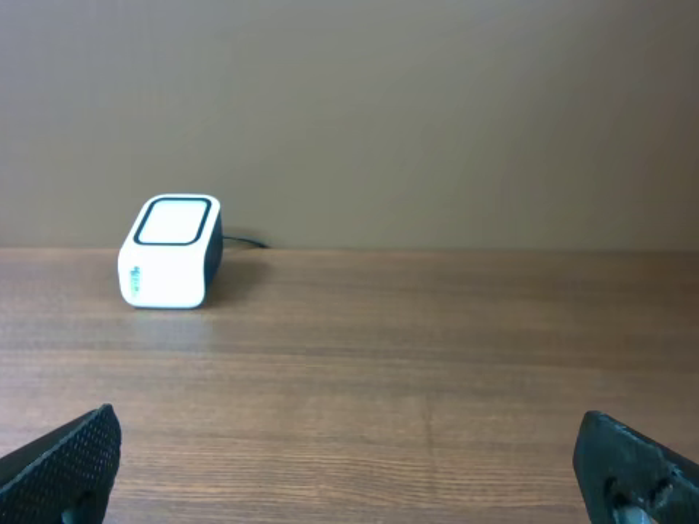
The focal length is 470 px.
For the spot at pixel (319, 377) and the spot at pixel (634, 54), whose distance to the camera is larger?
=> the spot at pixel (634, 54)
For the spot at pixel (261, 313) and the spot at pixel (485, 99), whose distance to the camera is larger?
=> the spot at pixel (485, 99)
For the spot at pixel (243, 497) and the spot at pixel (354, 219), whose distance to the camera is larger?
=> the spot at pixel (354, 219)
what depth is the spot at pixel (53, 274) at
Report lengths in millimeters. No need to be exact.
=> roughly 565mm
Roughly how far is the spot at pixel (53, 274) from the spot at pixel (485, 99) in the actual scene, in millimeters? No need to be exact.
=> roughly 561mm
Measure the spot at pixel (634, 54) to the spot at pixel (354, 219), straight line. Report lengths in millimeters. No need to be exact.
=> roughly 382mm
